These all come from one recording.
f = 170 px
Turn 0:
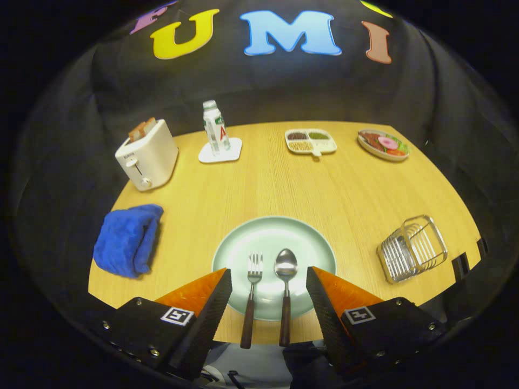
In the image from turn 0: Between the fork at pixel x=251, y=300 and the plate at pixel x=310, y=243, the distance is 5.7 in.
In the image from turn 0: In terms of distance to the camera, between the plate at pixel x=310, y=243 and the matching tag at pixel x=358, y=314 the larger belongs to the plate.
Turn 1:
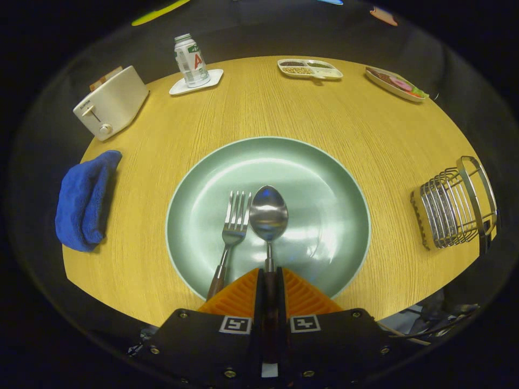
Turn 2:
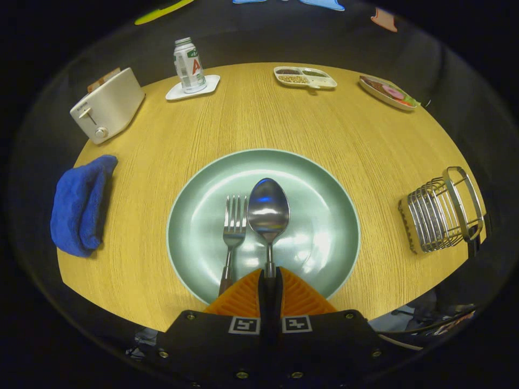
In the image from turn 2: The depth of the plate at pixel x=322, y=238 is 6.7 in.
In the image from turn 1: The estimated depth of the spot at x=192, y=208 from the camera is 7.0 in.
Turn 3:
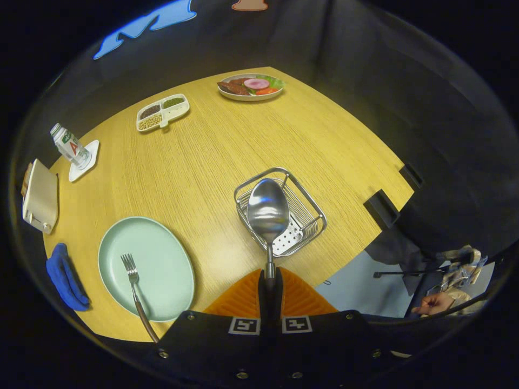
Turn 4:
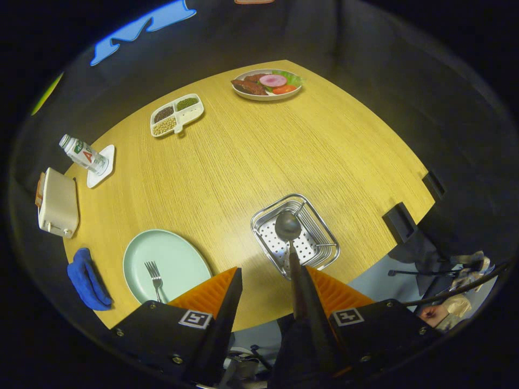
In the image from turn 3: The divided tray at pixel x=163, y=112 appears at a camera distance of 15.1 in.
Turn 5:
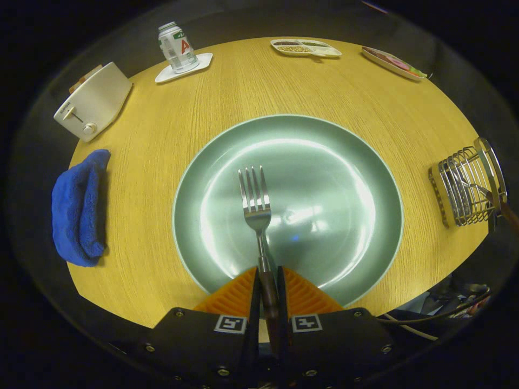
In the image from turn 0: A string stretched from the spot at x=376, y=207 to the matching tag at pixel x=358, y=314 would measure 13.6 in.
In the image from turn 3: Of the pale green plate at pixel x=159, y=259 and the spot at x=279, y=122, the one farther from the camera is the spot at x=279, y=122.
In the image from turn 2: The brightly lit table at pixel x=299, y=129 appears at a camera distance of 10.2 in.
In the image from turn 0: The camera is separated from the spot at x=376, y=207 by 12.8 in.
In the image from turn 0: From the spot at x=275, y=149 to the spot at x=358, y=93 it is 19.4 in.
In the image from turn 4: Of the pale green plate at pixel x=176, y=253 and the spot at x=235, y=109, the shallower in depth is the pale green plate at pixel x=176, y=253.
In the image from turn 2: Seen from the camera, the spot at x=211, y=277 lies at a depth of 6.0 in.
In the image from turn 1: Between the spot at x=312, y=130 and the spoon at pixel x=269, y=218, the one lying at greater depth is the spot at x=312, y=130.
